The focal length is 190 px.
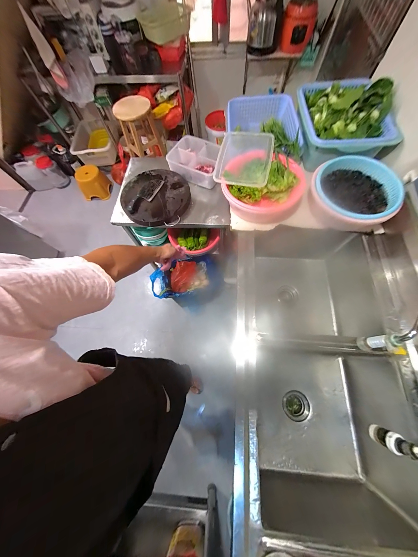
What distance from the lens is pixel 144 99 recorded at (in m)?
1.449

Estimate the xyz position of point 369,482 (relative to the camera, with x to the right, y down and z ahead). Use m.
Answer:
(0.591, 0.752, 0.684)

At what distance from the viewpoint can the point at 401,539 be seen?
470 millimetres

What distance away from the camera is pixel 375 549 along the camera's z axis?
452 millimetres

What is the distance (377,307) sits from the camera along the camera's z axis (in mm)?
695

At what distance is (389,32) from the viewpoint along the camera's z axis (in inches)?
33.50

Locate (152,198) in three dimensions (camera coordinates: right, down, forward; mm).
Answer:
(-281, -400, 931)

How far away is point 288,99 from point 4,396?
4.776 ft

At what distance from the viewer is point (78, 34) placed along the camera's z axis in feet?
4.459

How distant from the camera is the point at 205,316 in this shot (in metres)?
1.457

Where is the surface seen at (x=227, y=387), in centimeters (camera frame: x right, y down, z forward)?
(12.1, 72.5, 123.3)

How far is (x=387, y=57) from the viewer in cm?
132.8

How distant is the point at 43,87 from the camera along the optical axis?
4.849 feet

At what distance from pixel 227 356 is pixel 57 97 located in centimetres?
285.2

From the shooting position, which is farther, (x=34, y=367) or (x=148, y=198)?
(x=148, y=198)

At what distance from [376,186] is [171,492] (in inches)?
74.93

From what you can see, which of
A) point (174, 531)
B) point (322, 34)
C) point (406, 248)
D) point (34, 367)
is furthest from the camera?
point (322, 34)

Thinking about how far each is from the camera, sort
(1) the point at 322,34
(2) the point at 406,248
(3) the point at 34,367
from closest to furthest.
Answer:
(3) the point at 34,367 → (2) the point at 406,248 → (1) the point at 322,34

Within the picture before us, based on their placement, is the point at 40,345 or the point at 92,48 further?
the point at 92,48

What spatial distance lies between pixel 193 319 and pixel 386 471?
3.839ft

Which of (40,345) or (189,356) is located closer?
(40,345)

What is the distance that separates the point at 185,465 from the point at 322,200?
5.457 feet

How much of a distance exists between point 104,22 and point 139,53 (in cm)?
24.3
